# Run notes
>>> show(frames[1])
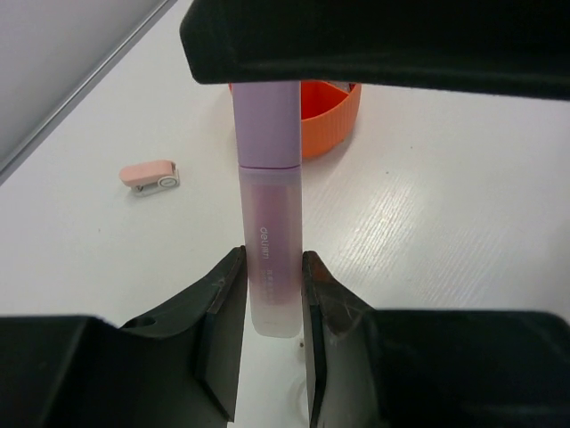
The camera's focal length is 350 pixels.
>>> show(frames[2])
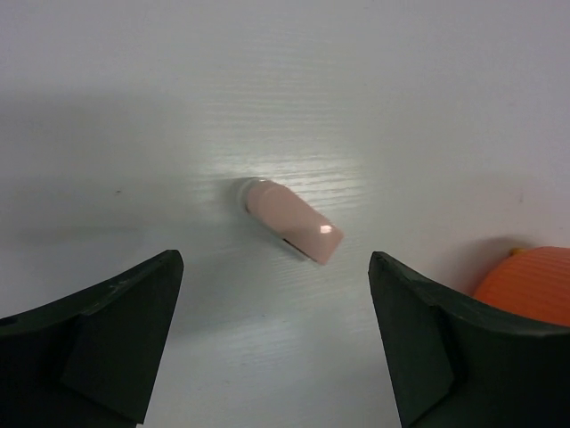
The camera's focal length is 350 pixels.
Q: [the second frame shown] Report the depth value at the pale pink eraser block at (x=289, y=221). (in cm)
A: Around 18.1 cm
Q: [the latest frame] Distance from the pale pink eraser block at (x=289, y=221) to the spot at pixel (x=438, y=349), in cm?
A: Around 11.0 cm
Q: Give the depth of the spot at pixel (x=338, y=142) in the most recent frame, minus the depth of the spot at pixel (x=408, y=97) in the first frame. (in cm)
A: -23.0 cm
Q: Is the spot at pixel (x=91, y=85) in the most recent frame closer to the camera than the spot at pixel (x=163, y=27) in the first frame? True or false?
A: True
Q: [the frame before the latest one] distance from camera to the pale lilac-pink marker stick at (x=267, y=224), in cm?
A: Around 13.4 cm
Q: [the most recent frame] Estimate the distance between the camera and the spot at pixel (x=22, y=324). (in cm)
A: Around 7.1 cm
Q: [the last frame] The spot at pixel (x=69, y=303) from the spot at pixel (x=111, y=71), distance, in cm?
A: Around 13.9 cm
